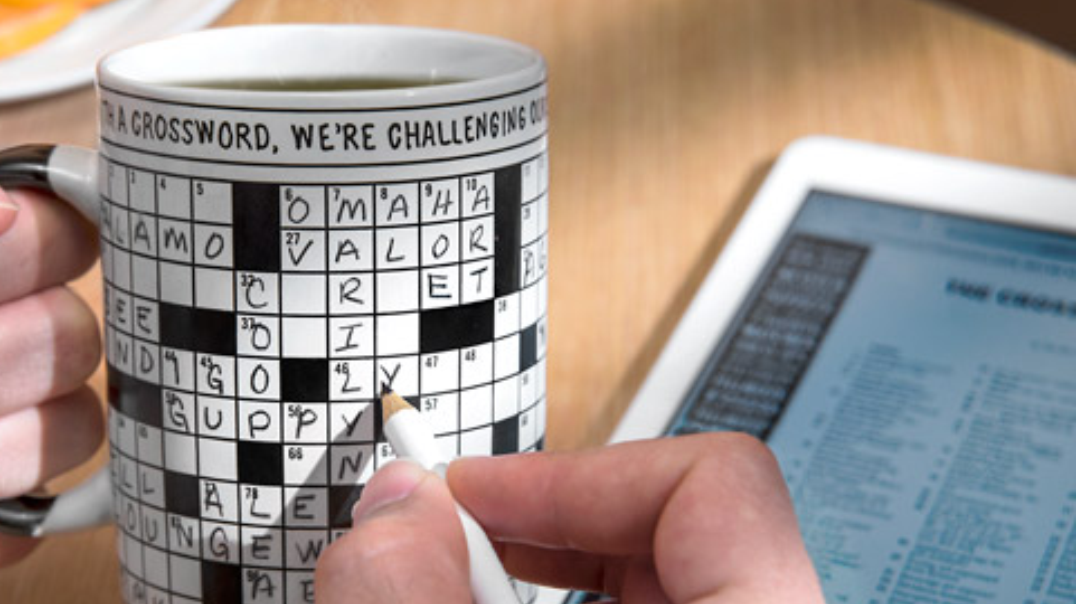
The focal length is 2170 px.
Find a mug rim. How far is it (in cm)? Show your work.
Position in the image: (343, 57)
Endpoints: (97, 65), (544, 65)
Size in the image = 544 - 97 = 447 px
Physical size: about 8.4 cm
Depth = focal length * physical size / size in the image = 2170 * 8.4 / 447 = 40.8 cm
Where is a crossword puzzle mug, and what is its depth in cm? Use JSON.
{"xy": [294, 298], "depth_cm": 37.5}
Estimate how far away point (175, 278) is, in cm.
38.1
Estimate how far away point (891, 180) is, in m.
0.55
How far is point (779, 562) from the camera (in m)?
0.35
